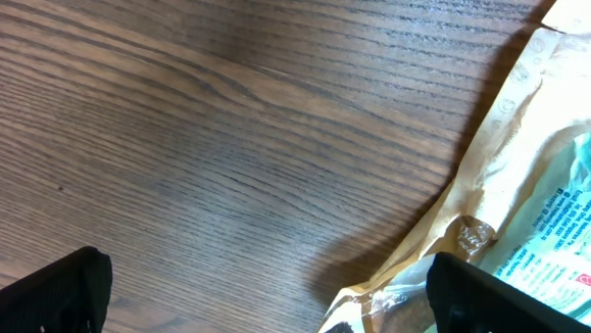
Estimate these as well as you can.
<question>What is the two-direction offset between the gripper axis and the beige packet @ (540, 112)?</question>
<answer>right: 0.107 m / up: 0.029 m</answer>
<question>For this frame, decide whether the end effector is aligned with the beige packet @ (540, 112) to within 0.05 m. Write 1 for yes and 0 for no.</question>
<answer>0</answer>
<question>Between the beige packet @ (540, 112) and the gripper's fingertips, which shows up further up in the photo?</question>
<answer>the beige packet @ (540, 112)</answer>
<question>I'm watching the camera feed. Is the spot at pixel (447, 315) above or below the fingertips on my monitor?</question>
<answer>below</answer>
